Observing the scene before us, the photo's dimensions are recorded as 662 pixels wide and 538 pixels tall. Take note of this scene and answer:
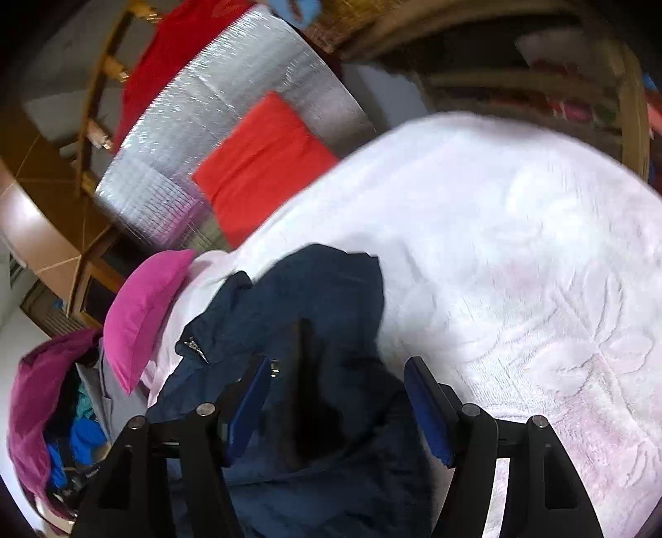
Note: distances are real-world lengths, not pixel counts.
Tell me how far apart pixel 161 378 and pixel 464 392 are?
0.704 m

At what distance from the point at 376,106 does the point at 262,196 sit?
51.5cm

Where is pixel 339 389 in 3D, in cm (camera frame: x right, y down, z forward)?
(0.1, 6.2, 15.2)

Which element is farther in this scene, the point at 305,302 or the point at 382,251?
the point at 382,251

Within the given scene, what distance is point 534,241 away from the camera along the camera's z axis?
0.164 m

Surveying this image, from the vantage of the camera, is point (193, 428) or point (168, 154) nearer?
point (193, 428)

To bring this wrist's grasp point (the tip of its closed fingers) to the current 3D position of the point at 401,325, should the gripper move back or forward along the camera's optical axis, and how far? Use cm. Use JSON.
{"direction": "forward", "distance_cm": 7.9}

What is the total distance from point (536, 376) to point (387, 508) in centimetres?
12.3

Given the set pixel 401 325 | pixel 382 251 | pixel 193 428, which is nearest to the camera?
pixel 193 428

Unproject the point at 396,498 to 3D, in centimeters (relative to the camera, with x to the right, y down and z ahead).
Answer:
(3.6, 12.4, 11.3)

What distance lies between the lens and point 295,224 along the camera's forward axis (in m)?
0.460

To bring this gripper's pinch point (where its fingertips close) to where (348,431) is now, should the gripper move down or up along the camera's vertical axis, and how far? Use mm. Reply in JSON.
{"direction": "down", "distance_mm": 46}

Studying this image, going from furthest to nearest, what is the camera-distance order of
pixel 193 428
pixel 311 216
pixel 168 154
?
pixel 168 154 → pixel 311 216 → pixel 193 428

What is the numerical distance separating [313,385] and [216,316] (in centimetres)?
24.6

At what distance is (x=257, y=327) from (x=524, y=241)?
0.902 feet

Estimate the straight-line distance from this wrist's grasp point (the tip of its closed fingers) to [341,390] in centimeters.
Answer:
3.4

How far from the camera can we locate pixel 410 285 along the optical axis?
0.735 ft

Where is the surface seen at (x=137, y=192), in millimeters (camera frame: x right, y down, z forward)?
(-738, -362, 684)

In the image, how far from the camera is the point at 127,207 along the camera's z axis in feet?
2.305

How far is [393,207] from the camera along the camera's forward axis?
0.994ft

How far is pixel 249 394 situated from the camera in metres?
0.083

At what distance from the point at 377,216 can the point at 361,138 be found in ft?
2.102

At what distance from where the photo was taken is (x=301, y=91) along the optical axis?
63.3cm

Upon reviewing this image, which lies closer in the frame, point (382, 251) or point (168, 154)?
point (382, 251)

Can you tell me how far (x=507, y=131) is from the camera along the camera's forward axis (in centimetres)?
25.6

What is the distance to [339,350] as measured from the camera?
17.1 centimetres

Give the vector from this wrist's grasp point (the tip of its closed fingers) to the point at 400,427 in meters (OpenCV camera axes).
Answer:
(0.036, 0.043, 0.003)
